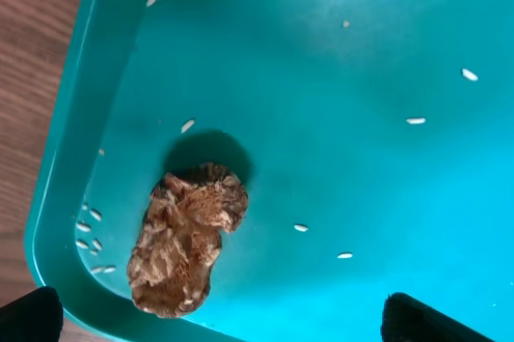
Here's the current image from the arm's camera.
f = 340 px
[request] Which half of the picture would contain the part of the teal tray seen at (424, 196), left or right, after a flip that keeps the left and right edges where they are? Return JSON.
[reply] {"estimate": "right"}
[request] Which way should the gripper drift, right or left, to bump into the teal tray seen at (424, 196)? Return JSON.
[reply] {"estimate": "right"}
